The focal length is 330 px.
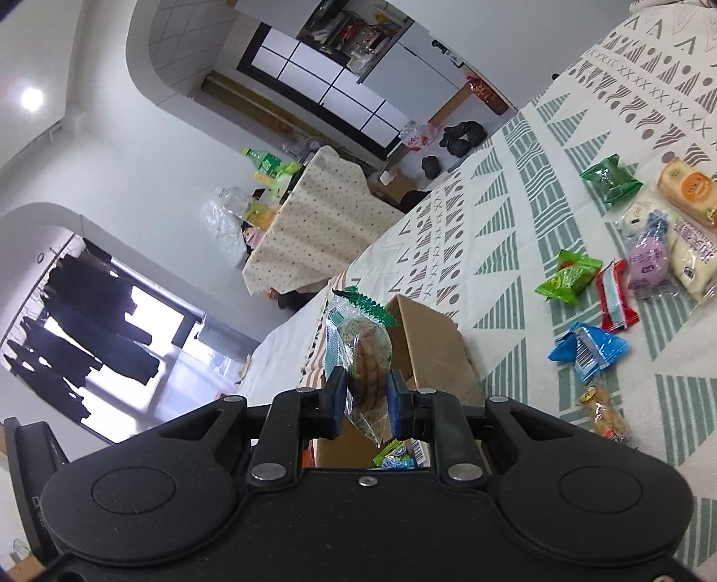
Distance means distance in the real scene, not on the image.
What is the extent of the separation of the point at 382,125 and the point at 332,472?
3.395 metres

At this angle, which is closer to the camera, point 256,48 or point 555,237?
point 555,237

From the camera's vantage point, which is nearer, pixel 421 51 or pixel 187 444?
pixel 187 444

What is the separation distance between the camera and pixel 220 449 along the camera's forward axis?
0.063 m

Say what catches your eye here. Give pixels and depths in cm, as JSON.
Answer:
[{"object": "cookie packet", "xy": [360, 357], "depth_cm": 12.4}]

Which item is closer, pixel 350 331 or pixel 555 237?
pixel 350 331

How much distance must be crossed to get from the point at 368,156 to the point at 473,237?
3103 millimetres

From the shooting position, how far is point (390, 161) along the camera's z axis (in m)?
3.030

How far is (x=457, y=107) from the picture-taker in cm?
223.1

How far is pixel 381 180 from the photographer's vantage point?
220.1 cm

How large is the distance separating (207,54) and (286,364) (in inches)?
120.93

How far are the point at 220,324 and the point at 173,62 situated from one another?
84.71 inches

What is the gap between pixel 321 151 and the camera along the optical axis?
3.516ft

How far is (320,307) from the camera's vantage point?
926mm

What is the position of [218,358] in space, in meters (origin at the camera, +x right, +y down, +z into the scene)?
(-1.302, 0.559, 2.666)

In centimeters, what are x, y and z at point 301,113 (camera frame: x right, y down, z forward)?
(-66.3, -181.9, 296.4)

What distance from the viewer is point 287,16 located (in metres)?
1.923

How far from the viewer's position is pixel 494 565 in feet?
0.108
